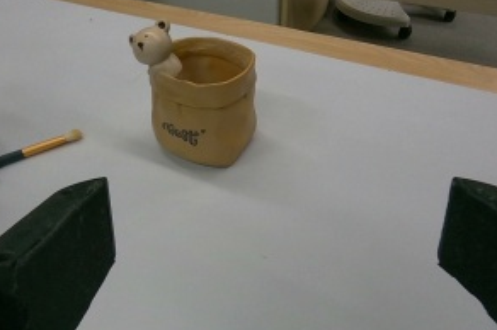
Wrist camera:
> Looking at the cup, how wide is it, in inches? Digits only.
2.9
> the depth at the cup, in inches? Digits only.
9.8
